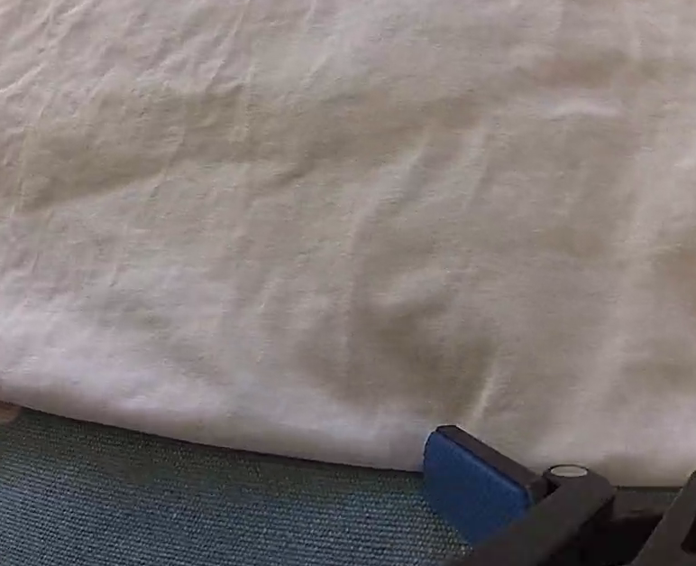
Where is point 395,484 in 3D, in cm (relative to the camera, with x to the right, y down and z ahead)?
(1.3, 4.8, 15.8)

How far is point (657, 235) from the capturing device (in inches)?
5.92

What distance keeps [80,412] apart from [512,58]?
0.149 metres

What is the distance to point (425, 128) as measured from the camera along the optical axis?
0.167 metres

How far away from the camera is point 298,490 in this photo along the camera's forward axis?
0.528ft

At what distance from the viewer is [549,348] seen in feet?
0.487

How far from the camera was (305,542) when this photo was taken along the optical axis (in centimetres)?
15.7

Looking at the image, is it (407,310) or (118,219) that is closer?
(407,310)

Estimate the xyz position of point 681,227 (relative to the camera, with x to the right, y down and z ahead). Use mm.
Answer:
(82, -13, 149)

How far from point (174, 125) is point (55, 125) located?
0.140 feet

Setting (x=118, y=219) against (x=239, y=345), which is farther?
(x=118, y=219)

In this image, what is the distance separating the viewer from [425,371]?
153mm

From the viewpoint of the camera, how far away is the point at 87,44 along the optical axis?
199 mm

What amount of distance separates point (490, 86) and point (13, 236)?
14.9 centimetres

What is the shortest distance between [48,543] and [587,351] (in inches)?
5.92

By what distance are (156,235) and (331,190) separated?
51mm

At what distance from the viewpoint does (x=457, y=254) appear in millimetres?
157

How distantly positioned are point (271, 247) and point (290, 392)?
0.038m

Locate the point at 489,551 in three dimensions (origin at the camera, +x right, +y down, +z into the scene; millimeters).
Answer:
(18, 32, 76)

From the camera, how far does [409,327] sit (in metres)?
0.157

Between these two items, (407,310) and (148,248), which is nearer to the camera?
(407,310)
